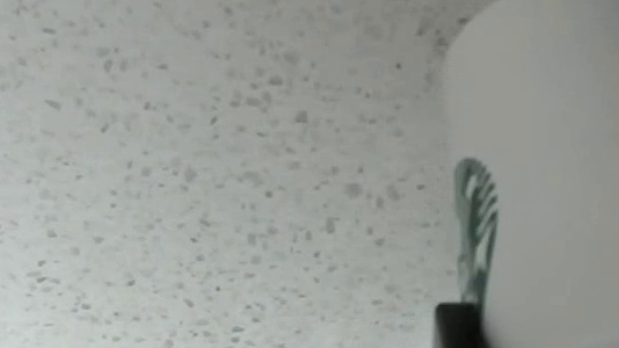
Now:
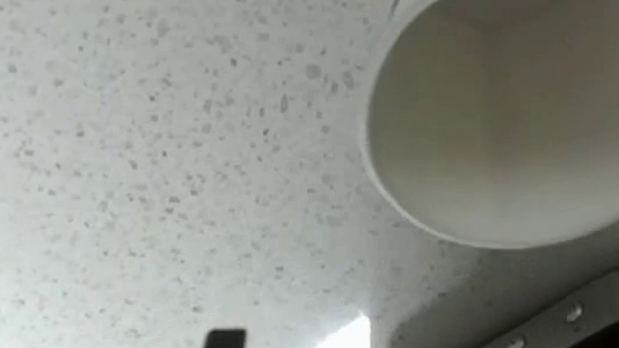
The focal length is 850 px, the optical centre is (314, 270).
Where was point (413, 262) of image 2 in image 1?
out of view
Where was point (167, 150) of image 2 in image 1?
[220, 285]
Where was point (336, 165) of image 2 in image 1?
[399, 275]
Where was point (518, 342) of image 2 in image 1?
out of view
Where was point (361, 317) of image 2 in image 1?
out of view
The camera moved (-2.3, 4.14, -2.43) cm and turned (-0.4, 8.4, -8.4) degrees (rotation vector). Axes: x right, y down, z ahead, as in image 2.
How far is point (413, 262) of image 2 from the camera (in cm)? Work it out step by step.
In image 1: out of view, so can't triangulate
Estimated depth: about 36.2 cm
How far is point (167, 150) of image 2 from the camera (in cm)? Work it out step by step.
In image 1: (220, 285)
Lens distortion: small
With the camera's turn undone = (220, 285) rotated by (0.4, -8.4, 8.4) degrees = (91, 256)
Disparity in y = 256 - 150 = 106 px
Pixels from centre = 256 - 270 = -14 px
Depth = (focal length * move down - pixels from centre * move ahead) / disparity = (850 * 4.14 - (-14) * (-2.43)) / 106 = (3519 - 34.02) / 106 = 3484.98 / 106 = 32.9 cm
